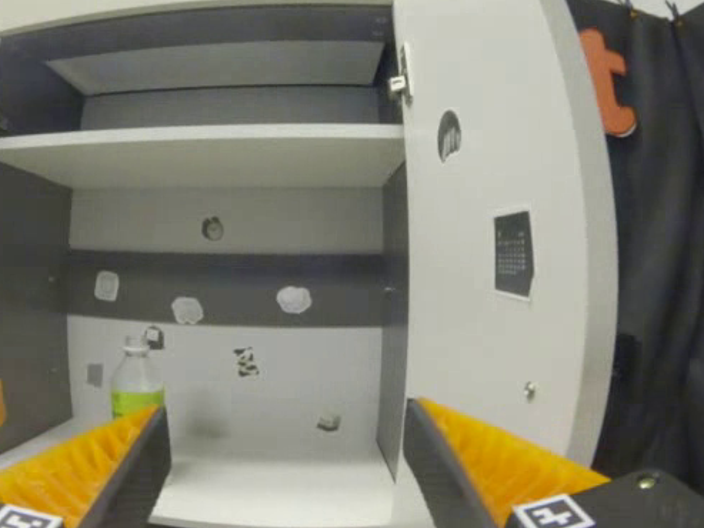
Given the spot at [147, 164] and the spot at [369, 268], return the one closer to the camera.
Answer:
the spot at [147, 164]
Which is the more faraway one, the spot at [82, 454] or the spot at [126, 83]?
Answer:
the spot at [126, 83]
Estimate the distance from the camera to the spot at [160, 117]. (Unit: inches)
Answer:
25.4 in
I'd like the distance from the camera to the spot at [456, 471]. (Unit: inches)
Answer:
4.3 in
